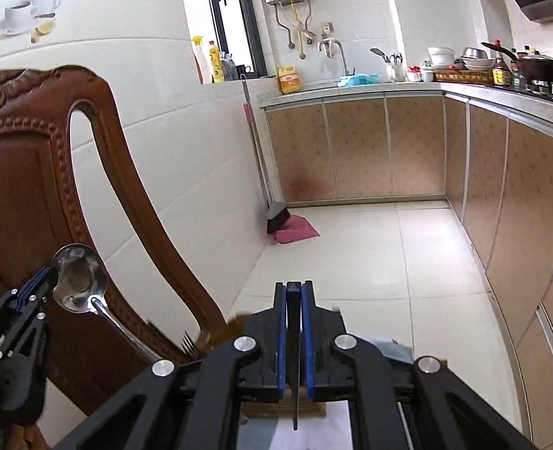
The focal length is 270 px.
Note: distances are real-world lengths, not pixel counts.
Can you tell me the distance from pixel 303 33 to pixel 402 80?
33.89 inches

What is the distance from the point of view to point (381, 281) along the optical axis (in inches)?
45.10

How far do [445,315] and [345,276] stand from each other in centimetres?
51.3

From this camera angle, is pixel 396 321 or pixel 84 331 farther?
pixel 396 321

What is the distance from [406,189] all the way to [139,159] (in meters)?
1.57

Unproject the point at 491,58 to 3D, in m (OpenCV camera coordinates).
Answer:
(1.154, -0.919, 0.899)

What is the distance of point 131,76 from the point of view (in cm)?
67.1

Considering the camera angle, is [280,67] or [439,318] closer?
[439,318]

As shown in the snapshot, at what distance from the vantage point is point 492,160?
77.6cm

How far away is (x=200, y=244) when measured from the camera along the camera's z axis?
1.04 meters

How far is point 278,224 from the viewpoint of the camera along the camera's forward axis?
1.60 meters

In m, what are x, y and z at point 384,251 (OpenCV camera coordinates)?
(0.562, 0.138, 1.323)

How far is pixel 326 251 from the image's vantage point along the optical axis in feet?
4.76

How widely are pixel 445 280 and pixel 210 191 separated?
1106 millimetres

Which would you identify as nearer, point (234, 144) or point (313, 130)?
point (234, 144)

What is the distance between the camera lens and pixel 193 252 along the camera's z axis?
998mm

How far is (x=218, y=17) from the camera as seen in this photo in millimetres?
1307

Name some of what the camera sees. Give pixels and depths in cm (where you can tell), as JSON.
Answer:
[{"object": "spoon", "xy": [78, 279]}, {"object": "broom", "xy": [273, 209], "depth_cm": 158.5}, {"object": "thin black utensil", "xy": [295, 358]}]
